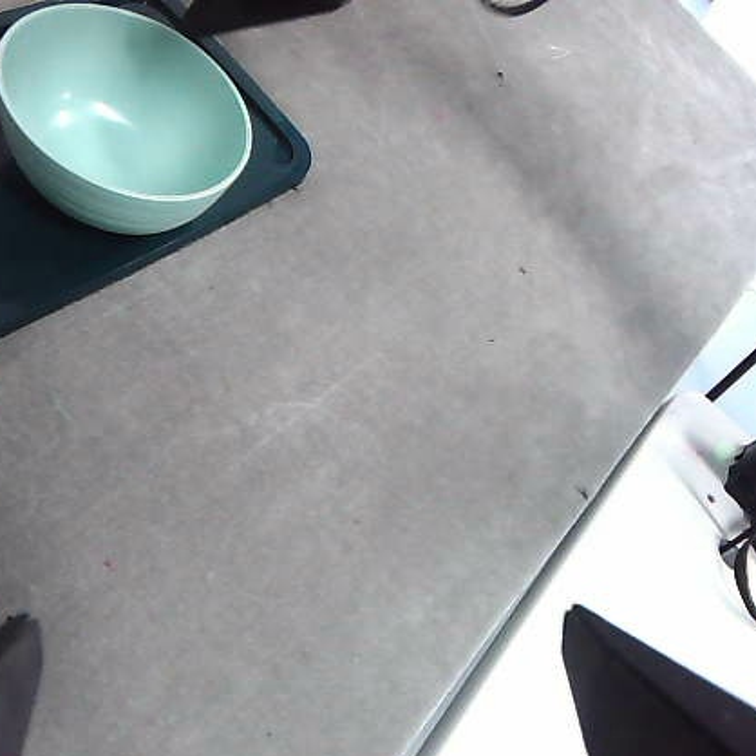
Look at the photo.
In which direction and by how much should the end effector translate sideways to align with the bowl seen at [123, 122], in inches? Left 3.9 inches
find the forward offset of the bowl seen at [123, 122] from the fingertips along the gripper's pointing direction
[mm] 372 millimeters
